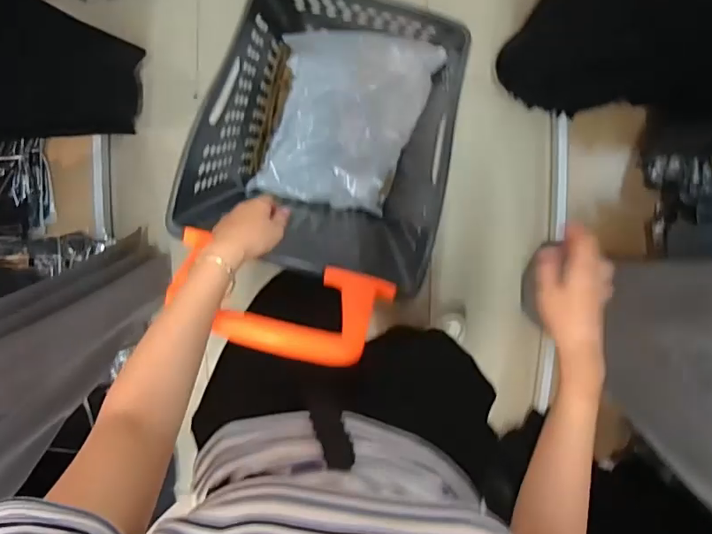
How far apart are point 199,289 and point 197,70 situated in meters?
1.07

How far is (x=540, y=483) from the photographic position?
1.474ft

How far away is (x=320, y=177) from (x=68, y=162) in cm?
74.2

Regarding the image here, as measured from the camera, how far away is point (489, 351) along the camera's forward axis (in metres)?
1.39

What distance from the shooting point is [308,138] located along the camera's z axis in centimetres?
115.8

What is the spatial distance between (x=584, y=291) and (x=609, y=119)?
0.98 metres

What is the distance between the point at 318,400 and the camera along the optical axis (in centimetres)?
54.6

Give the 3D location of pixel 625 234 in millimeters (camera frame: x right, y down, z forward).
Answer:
(745, -85, 1373)

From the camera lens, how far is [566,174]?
138.1 cm

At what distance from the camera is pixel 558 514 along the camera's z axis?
432 millimetres

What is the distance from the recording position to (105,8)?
50.62 inches

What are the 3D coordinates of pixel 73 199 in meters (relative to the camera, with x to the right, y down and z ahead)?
(-0.776, -0.184, 1.352)

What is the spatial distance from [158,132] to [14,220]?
1.588ft

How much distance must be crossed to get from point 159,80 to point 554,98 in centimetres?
103.8

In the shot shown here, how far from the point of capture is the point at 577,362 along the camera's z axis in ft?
1.50

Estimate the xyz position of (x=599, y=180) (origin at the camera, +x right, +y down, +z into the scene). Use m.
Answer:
(0.659, -0.225, 1.352)

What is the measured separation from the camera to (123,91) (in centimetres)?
115.3

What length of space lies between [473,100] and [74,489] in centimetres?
136.1
